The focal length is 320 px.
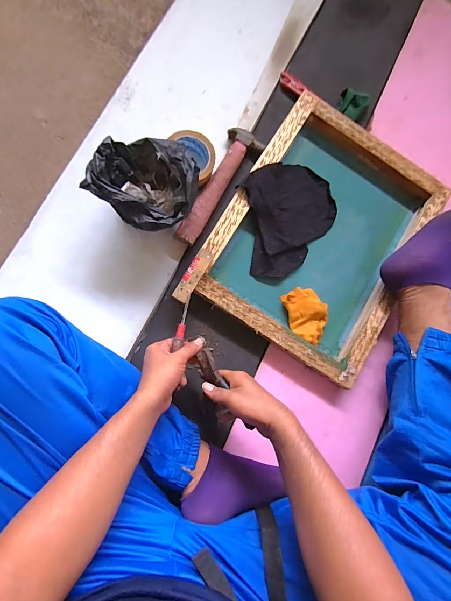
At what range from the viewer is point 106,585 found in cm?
33.2

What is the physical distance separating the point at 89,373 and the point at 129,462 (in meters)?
0.14

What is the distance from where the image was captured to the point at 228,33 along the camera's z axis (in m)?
0.67

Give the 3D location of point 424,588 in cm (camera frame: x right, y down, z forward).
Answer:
(24.9, 36.3, 40.4)

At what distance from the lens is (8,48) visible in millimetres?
604

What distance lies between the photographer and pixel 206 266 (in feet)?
1.89

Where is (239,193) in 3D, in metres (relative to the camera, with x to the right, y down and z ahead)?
(0.025, -0.202, 0.612)

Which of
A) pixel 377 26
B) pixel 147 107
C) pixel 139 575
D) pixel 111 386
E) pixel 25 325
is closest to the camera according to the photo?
pixel 139 575

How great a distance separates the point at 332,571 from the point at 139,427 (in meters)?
0.27

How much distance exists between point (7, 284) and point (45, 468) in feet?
1.10

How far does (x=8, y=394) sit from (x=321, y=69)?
0.83m

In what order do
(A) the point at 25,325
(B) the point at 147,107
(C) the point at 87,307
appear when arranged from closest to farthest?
(A) the point at 25,325, (C) the point at 87,307, (B) the point at 147,107

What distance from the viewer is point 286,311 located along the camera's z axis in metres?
0.64

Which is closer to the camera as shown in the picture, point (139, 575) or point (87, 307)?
point (139, 575)

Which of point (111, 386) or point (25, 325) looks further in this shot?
point (111, 386)

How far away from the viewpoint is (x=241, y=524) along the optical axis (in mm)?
466

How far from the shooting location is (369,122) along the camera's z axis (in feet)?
2.35

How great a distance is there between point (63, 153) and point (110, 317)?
0.33 m

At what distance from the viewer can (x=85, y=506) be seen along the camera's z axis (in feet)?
1.15

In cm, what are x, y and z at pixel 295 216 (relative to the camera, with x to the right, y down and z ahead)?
(14.0, -16.9, 65.6)

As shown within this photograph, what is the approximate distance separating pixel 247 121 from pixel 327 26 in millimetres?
280

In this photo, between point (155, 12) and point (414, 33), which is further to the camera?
point (414, 33)

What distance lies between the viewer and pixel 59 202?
57.7 cm
